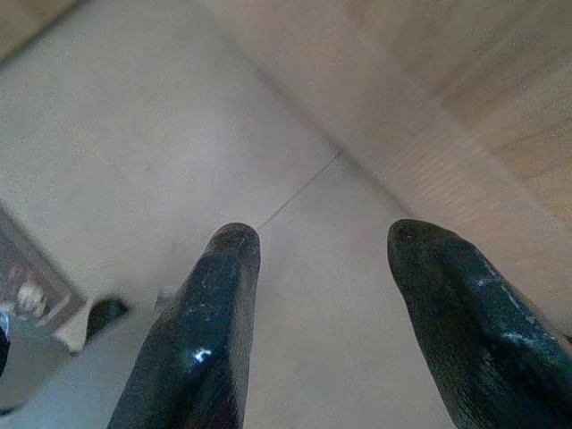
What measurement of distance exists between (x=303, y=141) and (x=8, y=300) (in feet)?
1.904

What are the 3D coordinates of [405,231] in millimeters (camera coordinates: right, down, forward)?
(31, 6, 92)

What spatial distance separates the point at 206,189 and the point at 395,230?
0.571m

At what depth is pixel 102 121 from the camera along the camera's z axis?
0.660 m

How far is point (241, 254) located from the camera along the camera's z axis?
77 millimetres

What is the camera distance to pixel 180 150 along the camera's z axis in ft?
2.131

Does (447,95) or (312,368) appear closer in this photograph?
(447,95)

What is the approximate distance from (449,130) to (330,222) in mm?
300

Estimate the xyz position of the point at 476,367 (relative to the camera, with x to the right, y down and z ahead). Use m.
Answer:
(0.033, 0.028, 0.061)

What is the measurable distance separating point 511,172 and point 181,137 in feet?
1.701

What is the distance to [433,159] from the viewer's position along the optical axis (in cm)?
41.5

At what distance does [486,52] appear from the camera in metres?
0.255

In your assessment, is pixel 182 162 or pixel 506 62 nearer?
pixel 506 62

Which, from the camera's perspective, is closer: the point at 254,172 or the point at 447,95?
the point at 447,95

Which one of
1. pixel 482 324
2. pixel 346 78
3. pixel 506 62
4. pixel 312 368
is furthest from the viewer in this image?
pixel 312 368

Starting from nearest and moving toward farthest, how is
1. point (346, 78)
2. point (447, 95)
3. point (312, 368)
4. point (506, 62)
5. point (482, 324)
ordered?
point (482, 324), point (506, 62), point (447, 95), point (346, 78), point (312, 368)

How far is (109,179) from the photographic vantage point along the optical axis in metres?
0.648

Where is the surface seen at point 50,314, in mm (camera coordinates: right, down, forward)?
(-410, 189, 620)

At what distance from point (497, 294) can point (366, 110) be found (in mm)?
415

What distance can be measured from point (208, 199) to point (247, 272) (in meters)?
0.577

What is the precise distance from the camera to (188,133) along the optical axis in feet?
2.128

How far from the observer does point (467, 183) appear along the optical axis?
0.398 m

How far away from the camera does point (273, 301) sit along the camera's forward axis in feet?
2.045
